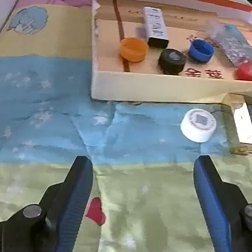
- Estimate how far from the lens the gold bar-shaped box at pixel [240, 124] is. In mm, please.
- 214 millimetres
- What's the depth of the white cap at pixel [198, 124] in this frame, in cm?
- 21.0 centimetres
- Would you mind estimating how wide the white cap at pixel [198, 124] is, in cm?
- 2.9 centimetres
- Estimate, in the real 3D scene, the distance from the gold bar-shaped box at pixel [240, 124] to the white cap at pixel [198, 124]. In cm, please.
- 3.9 centimetres
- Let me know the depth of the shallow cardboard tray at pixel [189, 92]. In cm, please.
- 23.2 centimetres
